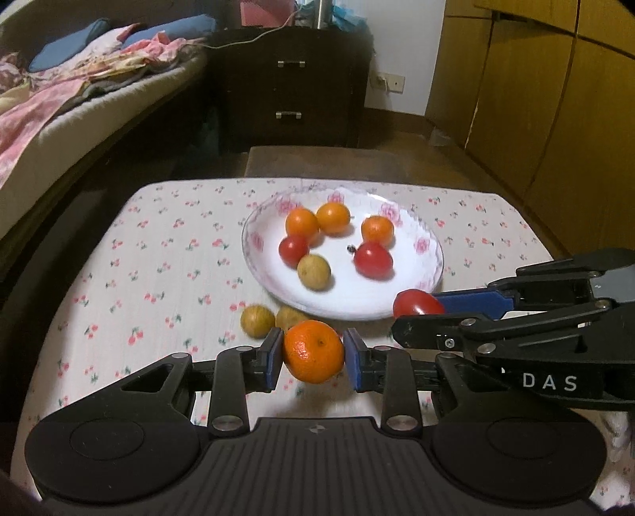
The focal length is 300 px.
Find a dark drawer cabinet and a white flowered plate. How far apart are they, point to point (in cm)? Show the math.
Dark drawer cabinet: at (290, 83), depth ≈ 88.7 cm
White flowered plate: at (357, 295), depth ≈ 25.2 cm
Offset across the image ≈ 67.1 cm
Depth offset = 88.7 - 25.2 = 63.5 cm
Distance = sqrt(offset across the image^2 + depth offset^2) = sqrt(67.1^2 + 63.5^2) = 92.4 cm
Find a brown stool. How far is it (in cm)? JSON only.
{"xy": [318, 163], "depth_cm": 47.6}
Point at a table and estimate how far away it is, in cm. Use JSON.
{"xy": [159, 246], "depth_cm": 28.0}
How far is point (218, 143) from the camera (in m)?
0.979
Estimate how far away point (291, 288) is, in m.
0.245
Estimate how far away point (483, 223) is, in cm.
36.1
